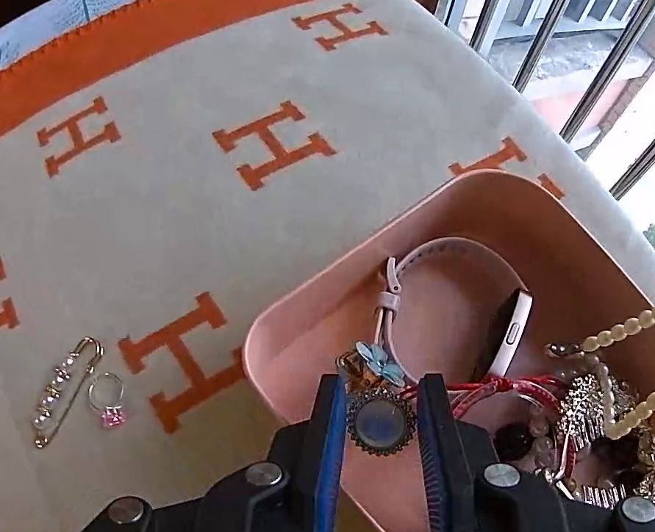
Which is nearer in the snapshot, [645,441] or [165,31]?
[645,441]

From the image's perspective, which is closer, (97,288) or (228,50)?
(97,288)

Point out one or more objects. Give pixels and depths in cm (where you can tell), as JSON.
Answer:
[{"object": "safety-pin brooch", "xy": [66, 392], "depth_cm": 16.4}, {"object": "beige blanket", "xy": [142, 190], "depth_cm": 20.6}, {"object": "round silver brooch", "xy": [381, 423], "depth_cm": 12.4}, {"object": "pink tray", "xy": [524, 212], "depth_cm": 17.1}, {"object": "white watch", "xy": [506, 330], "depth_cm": 15.6}, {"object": "pink-stone ring", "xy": [109, 401]}]

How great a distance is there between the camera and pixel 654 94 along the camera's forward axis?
51.16 inches

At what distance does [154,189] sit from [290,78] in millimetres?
99

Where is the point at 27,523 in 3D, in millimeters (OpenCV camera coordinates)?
(-131, 106, 137)

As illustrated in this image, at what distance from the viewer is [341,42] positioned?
258 mm

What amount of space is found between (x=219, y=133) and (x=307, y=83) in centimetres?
5.8

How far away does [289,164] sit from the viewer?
0.214 metres

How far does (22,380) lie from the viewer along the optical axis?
16.4cm

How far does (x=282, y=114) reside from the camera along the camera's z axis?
0.229 metres

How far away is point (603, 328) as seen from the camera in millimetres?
167

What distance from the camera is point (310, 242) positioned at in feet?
0.647

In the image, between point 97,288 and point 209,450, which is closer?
point 209,450

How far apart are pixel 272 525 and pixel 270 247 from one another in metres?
0.138

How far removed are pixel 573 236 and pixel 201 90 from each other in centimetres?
20.5

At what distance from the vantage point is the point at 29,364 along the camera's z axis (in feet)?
0.547

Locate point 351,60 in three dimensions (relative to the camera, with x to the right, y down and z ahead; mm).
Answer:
(12, -122, 250)
